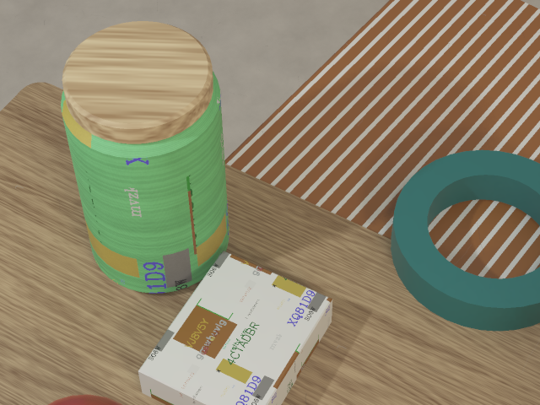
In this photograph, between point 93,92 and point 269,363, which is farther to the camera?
point 269,363

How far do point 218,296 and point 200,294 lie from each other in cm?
1.0

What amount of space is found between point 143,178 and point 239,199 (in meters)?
0.140

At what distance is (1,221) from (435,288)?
0.879 ft

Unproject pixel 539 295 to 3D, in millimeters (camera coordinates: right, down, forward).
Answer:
(150, 52, 667)

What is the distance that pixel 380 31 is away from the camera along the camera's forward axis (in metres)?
0.837

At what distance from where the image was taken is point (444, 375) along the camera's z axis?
664mm

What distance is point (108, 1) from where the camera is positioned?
7.034 feet

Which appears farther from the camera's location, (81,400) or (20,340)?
(20,340)

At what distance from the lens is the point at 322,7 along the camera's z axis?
6.982 feet

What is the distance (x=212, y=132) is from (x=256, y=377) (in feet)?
0.435

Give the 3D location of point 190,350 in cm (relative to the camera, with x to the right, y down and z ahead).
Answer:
(-4.3, 8.0, 64.6)

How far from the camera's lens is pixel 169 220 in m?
0.641

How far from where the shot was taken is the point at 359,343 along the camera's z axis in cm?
67.7

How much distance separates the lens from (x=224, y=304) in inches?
26.16

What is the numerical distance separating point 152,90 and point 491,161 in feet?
0.771

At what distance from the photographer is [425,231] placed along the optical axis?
696 millimetres

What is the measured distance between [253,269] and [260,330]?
0.041m

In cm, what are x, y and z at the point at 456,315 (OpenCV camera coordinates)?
(10.6, 6.4, 67.9)

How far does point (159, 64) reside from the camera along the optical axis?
2.001ft

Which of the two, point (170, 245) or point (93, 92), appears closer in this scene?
point (93, 92)
